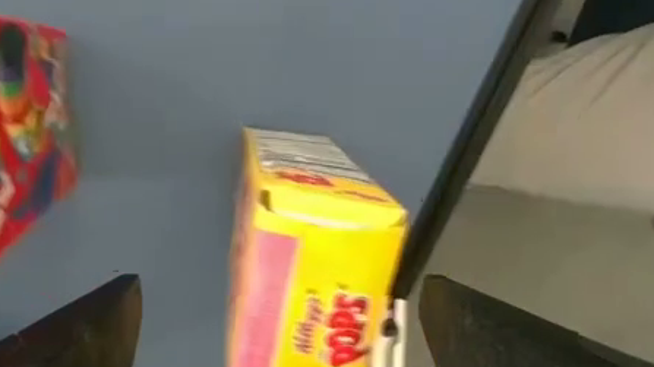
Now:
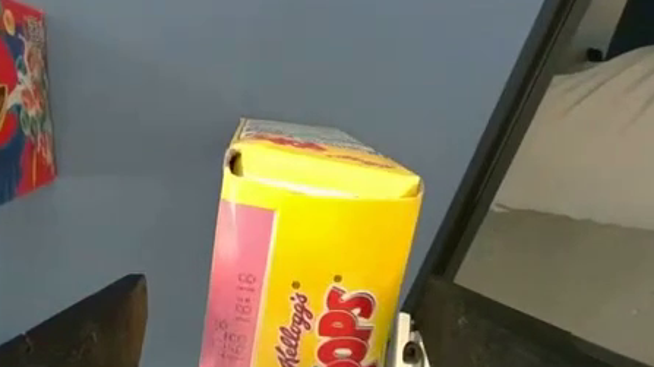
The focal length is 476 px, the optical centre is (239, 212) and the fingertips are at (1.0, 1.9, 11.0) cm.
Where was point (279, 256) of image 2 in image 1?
[299, 270]
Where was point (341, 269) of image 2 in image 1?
[345, 280]
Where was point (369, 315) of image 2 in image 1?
[365, 312]
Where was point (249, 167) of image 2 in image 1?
[277, 204]
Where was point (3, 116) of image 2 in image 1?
[43, 134]
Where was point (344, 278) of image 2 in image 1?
[347, 286]
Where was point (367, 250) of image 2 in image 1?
[365, 266]
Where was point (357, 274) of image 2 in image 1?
[357, 283]
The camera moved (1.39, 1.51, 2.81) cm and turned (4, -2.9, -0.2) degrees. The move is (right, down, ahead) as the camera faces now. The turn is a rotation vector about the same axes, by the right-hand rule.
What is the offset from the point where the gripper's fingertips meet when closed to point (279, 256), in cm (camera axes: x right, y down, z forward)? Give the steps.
In image 1: (299, 270)
Lens distortion: small
Corrected for the turn = (299, 270) rotated by (-4, 2.9, 0.2) degrees = (324, 305)
Parallax in y = 305 - 256 = 49 px
Pixels from centre = 305 - 212 = 93 px
Depth = (focal length × move down - pixels from centre × move ahead) / parallax = (476 × 1.51 - 93 × 2.81) / 49 = (718.76 - 261.33) / 49 = 457.43 / 49 = 9.3 cm
Right of the camera = (x - centre x) × depth / focal length = (279 - 239) × 9.3 / 476 = 0.8 cm
Down from the camera = (y - centre y) × depth / focal length = (256 - 212) × 9.3 / 476 = 0.9 cm
From the fingertips = (right, down, depth) - fingertips = (0.8, 0.9, 9.3) - (1.0, 1.9, 11.0) = (-0.2, -1.0, -1.7) cm
Would the fingertips close on that exact spot? maybe
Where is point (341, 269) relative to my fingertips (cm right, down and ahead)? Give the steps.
In image 1: (345, 280)
Lens distortion: small
Corrected for the turn = (345, 280) rotated by (-4, 2.9, 0.2) degrees = (372, 316)
Parallax in y = 316 - 269 = 47 px
Pixels from centre = 316 - 212 = 104 px
Depth = (focal length × move down - pixels from centre × move ahead) / parallax = (476 × 1.51 - 104 × 2.81) / 47 = (718.76 - 292.24) / 47 = 426.52 / 47 = 9.1 cm
Right of the camera = (x - centre x) × depth / focal length = (341 - 239) × 9.1 / 476 = 1.9 cm
Down from the camera = (y - centre y) × depth / focal length = (269 - 212) × 9.1 / 476 = 1.1 cm
From the fingertips = (right, down, depth) - fingertips = (1.9, 1.1, 9.1) - (1.0, 1.9, 11.0) = (0.9, -0.8, -1.9) cm
Would the fingertips close on that exact spot? maybe
